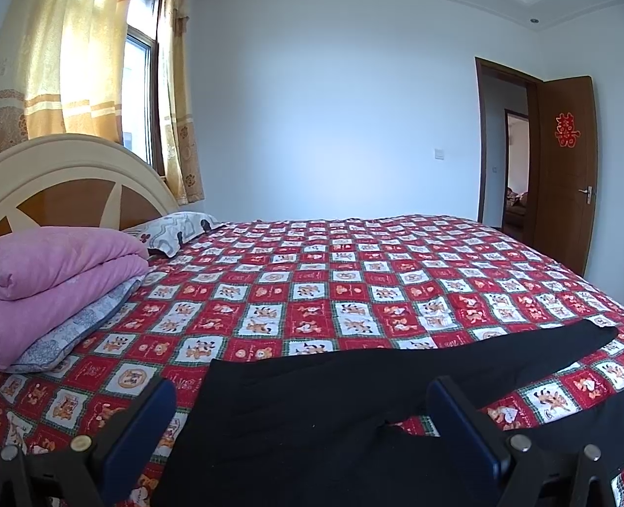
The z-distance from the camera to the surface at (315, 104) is 216 cm.
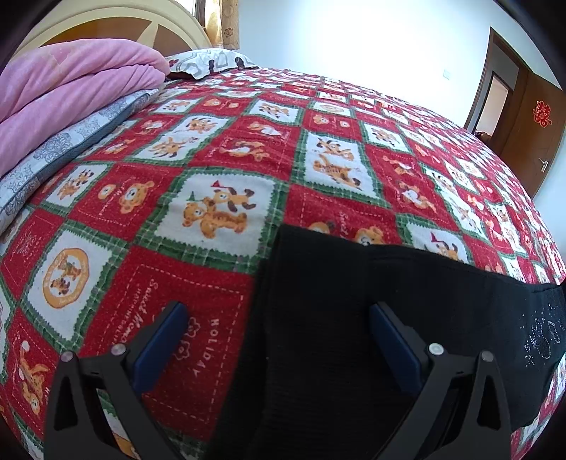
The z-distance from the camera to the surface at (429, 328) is 9 cm.
